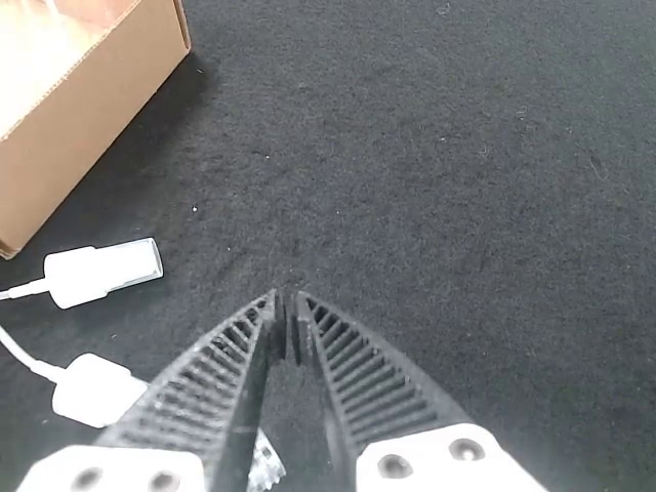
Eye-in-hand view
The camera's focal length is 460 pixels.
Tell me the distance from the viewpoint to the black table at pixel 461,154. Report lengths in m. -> About 0.279 m
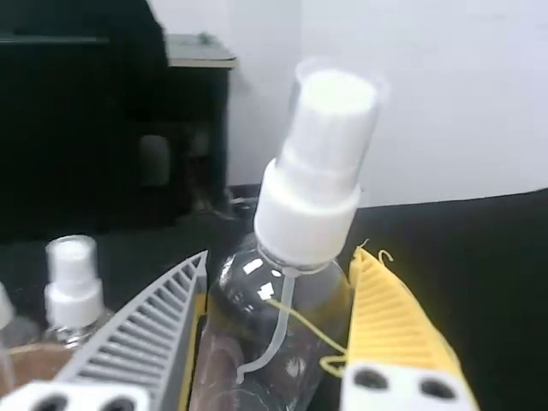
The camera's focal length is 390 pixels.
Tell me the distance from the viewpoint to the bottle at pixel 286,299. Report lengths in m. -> About 0.110 m
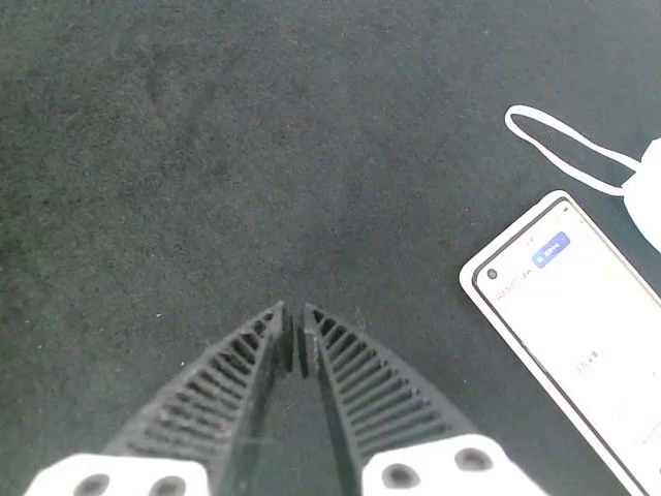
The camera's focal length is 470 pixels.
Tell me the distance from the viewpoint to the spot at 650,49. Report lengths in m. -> About 0.261 m
